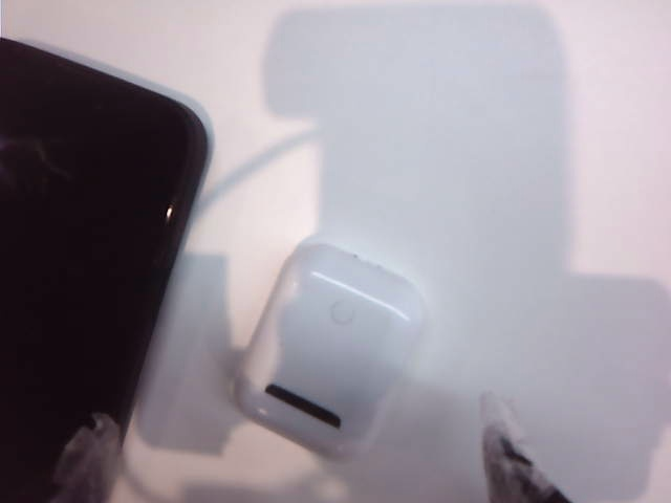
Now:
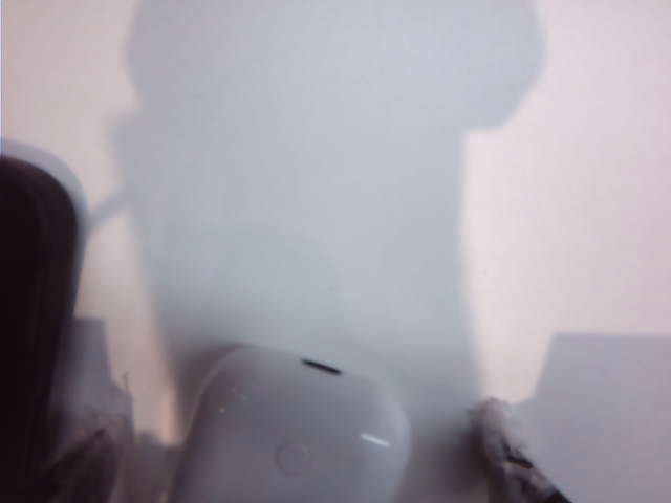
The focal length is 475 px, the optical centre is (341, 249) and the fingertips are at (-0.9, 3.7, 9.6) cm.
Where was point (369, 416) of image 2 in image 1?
[397, 296]
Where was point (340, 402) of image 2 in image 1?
[378, 283]
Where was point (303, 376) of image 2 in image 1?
[354, 263]
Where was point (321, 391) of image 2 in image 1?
[365, 273]
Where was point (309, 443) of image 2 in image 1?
[354, 305]
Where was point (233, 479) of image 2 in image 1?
[297, 324]
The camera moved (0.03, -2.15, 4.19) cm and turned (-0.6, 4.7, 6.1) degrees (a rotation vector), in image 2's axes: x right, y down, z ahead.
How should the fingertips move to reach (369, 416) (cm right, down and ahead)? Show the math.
In image 1: (397, 296)
Lens distortion: small
Corrected for the turn = (397, 296) rotated by (0.6, -4.7, -6.1) degrees = (362, 287)
Parallax in y = 287 - 416 = -129 px
Pixels from centre = 287 - 249 = 38 px
Depth = (focal length · move down - pixels from centre · move ahead) / parallax = (475 · (-2.15) - 38 · 4.19) / (-129) = (-1021.25 - 159.22) / (-129) = -1180.47 / (-129) = 9.2 cm
Right of the camera = (x - centre x) · depth / focal length = (369 - 341) · 9.2 / 475 = 0.5 cm
Down from the camera = (y - centre y) · depth / focal length = (416 - 249) · 9.2 / 475 = 3.2 cm
From the fingertips = (right, down, depth) - fingertips = (0.5, 3.2, 9.2) - (-0.9, 3.7, 9.6) = (1.4, -0.5, -0.4) cm
Between the fingers? yes
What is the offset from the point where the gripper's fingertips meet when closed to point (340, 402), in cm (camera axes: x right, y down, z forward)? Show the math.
In image 1: (378, 283)
Lens distortion: small
Corrected for the turn = (378, 283) rotated by (0.6, -4.7, -6.1) degrees = (342, 276)
Parallax in y = 276 - 402 = -126 px
Pixels from centre = 276 - 249 = 27 px
Depth = (focal length · move down - pixels from centre · move ahead) / parallax = (475 · (-2.15) - 27 · 4.19) / (-126) = (-1021.25 - 113.13) / (-126) = -1134.38 / (-126) = 9.0 cm
Right of the camera = (x - centre x) · depth / focal length = (340 - 341) · 9.0 / 475 = 0.0 cm
Down from the camera = (y - centre y) · depth / focal length = (402 - 249) · 9.0 / 475 = 2.9 cm
From the fingertips = (right, down, depth) - fingertips = (0.0, 2.9, 9.0) - (-0.9, 3.7, 9.6) = (0.9, -0.8, -0.6) cm
Between the fingers? maybe
